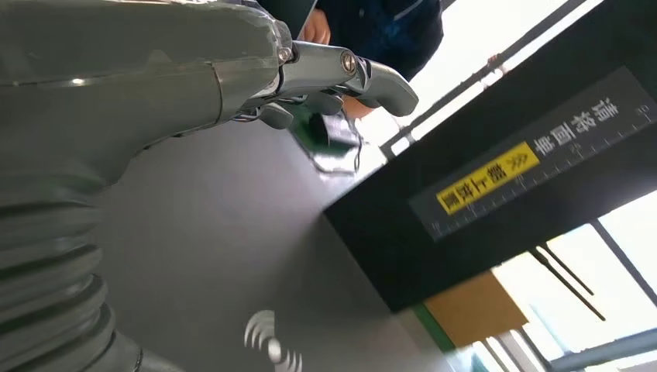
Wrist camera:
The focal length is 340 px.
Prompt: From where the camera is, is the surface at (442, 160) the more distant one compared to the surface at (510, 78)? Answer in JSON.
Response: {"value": true}

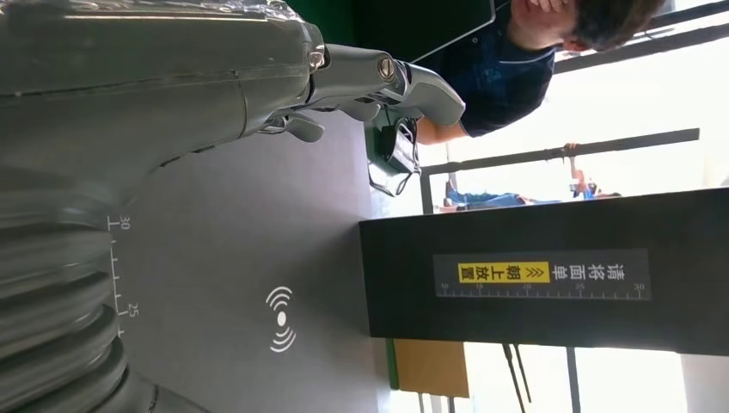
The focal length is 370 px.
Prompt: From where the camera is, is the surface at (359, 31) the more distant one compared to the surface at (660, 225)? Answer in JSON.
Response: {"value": true}

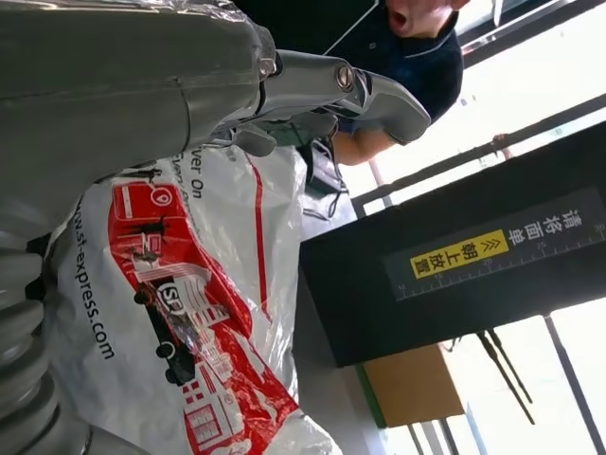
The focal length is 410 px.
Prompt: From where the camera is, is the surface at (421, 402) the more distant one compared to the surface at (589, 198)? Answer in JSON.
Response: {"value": true}

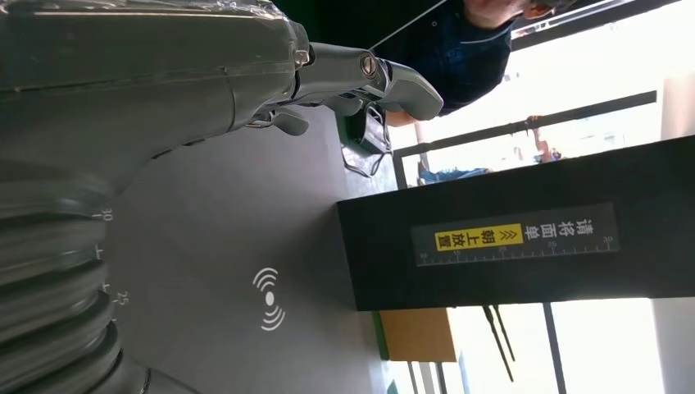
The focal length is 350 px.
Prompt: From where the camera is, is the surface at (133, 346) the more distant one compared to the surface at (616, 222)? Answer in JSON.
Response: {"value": false}

